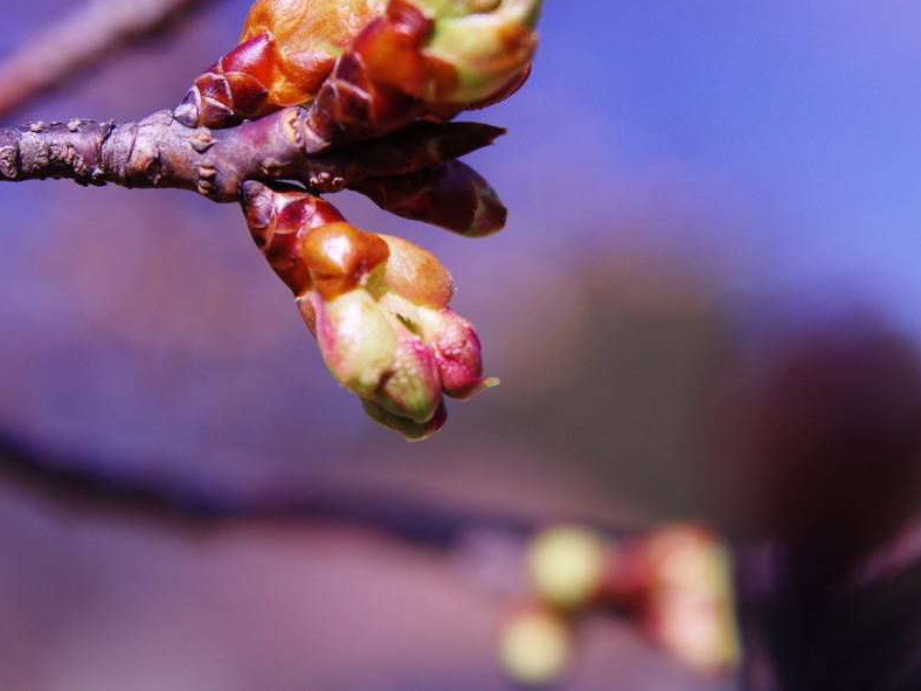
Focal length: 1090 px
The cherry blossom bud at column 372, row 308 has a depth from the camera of four centimetres.
